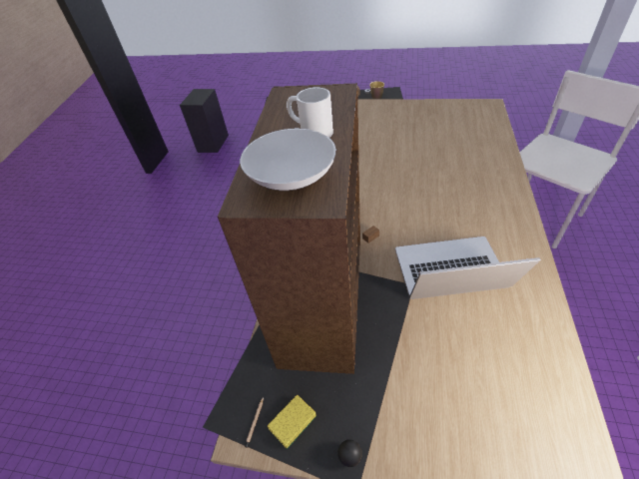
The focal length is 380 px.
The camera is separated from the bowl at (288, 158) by 749 millimeters.
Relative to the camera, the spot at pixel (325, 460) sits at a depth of 905 millimeters.
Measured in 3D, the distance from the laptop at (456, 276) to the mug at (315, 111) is 615 millimeters.
